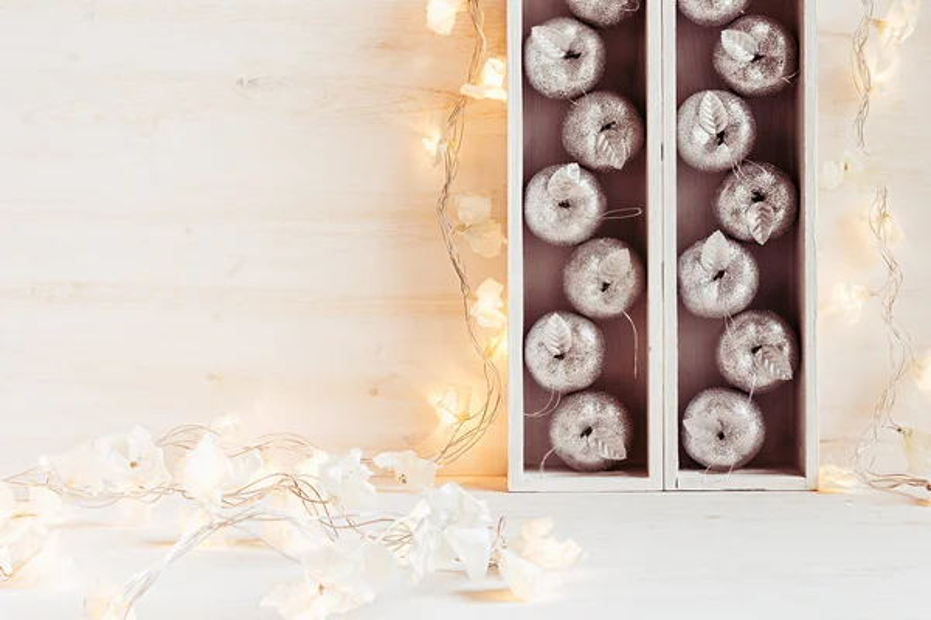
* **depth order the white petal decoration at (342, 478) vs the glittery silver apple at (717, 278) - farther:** the glittery silver apple
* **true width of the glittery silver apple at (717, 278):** 4.9cm
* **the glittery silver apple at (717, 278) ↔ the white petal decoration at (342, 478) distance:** 28.3cm
